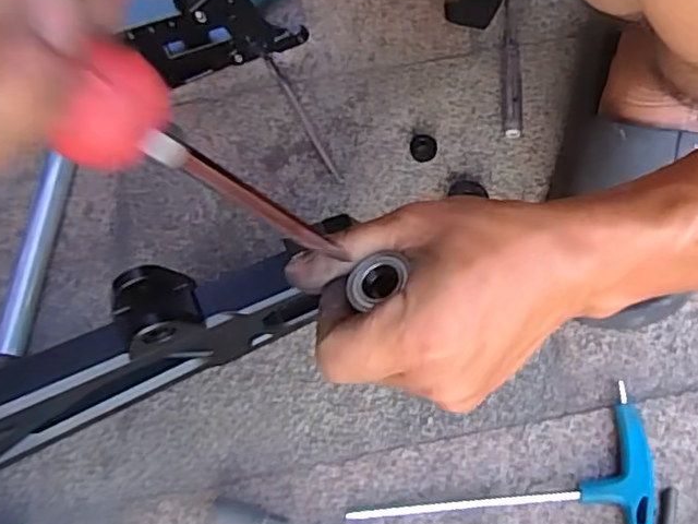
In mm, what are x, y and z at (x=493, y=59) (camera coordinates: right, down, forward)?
(122, -169, 540)

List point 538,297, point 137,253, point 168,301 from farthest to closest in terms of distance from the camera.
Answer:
point 137,253 > point 168,301 > point 538,297

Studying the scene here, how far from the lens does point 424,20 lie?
0.560m

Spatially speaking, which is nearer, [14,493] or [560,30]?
[14,493]

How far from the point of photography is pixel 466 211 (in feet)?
0.839

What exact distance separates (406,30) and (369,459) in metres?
0.346

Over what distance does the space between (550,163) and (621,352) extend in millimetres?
153

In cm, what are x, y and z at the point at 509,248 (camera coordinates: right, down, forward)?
(6.1, -0.5, 24.3)

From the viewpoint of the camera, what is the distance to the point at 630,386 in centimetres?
44.1

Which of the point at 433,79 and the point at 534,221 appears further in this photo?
the point at 433,79

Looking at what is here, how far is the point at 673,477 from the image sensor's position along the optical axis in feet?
1.371

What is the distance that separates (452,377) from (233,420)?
0.876 ft

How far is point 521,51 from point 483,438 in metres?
0.309

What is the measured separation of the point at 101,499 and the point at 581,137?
1.346 ft

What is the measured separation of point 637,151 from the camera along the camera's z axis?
41.4 centimetres

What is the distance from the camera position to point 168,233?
1.724 ft

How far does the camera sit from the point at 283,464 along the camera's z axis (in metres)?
0.459

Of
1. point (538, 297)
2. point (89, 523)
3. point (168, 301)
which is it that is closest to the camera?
point (538, 297)

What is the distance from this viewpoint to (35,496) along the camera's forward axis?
0.475 metres

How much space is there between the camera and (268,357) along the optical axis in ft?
1.586

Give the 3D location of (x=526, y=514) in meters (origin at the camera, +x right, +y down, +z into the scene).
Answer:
(0.116, 0.162, 0.427)

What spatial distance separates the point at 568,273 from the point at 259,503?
0.953 feet

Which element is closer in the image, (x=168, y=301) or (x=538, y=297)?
(x=538, y=297)
